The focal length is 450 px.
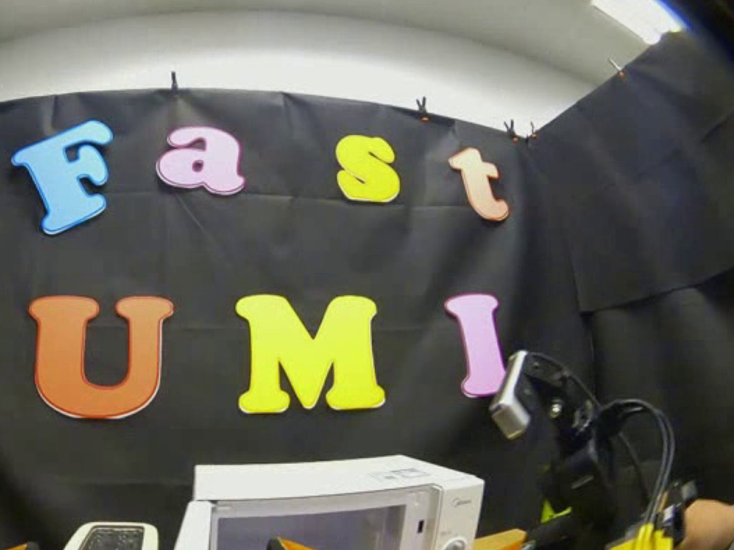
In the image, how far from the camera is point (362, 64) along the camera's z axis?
180.2 cm

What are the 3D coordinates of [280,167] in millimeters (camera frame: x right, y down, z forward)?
(-203, -319, 1133)

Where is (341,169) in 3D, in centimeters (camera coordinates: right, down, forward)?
(-4.8, -32.4, 120.1)

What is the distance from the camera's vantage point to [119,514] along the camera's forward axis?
0.642 meters

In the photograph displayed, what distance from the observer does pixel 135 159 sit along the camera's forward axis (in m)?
0.982

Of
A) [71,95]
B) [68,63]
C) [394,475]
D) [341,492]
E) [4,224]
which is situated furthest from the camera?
[68,63]

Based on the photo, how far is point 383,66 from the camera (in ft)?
6.068

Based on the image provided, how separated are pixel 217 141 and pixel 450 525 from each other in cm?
108.8

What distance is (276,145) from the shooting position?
115.5cm

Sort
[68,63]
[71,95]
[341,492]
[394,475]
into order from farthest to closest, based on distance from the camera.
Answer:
[68,63]
[71,95]
[394,475]
[341,492]

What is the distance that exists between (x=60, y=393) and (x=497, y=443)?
3.424ft

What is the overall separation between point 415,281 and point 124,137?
2.783 feet

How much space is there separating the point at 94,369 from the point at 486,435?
94.6 cm

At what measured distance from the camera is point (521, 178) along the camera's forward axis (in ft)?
4.777

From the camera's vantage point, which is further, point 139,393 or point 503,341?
point 503,341

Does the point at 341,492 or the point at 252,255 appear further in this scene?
the point at 252,255

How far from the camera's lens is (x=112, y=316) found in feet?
2.642

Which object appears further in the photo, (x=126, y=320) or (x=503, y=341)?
(x=503, y=341)

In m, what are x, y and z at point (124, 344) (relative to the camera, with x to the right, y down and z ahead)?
(-0.487, 0.156, 0.793)

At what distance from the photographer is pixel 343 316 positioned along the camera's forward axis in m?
1.029

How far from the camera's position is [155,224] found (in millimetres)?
936

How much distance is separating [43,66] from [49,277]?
3.995 ft

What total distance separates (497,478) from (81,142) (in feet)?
4.703
